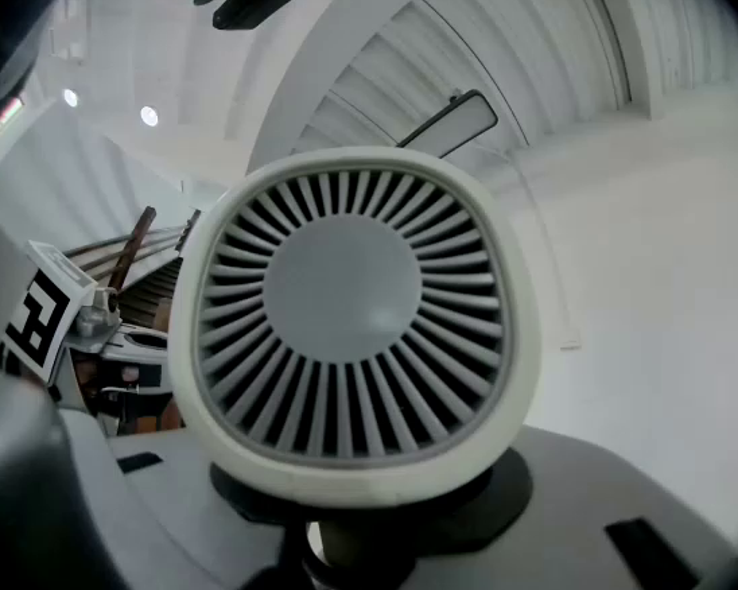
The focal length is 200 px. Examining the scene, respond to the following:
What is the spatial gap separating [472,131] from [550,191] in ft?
1.43

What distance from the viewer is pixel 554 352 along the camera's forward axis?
0.53m

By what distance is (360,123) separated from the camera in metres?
0.92

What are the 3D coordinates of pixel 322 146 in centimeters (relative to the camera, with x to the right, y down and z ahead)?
(-27.5, -87.8, 104.7)

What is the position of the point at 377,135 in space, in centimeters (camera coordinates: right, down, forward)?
(4.4, -89.3, 98.2)

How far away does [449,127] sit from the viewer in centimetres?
64.1

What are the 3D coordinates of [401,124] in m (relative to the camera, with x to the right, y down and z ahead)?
(0.168, -0.904, 0.901)

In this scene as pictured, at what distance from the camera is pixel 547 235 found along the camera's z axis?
25.69 inches

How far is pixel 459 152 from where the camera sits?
0.97 meters

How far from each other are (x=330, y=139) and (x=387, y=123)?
0.33 m

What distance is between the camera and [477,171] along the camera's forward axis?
3.421ft

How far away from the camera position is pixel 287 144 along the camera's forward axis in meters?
0.96

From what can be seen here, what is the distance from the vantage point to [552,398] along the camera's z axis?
48.6cm

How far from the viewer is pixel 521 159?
80.6 centimetres
